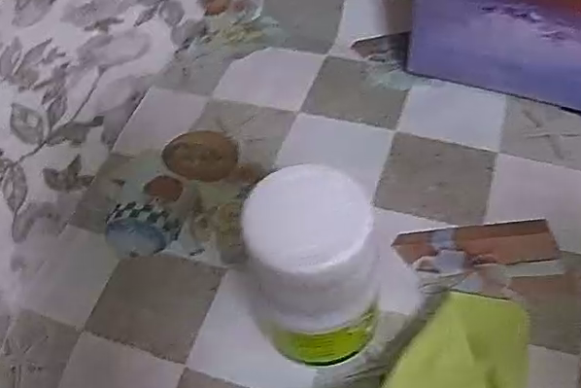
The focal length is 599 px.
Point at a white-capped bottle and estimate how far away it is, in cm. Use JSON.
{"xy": [309, 262], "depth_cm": 21.5}
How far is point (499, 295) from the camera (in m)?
0.315
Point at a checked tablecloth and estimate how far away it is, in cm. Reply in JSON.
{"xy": [549, 165], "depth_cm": 35.9}
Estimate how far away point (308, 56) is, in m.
0.422
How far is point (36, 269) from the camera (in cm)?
33.7
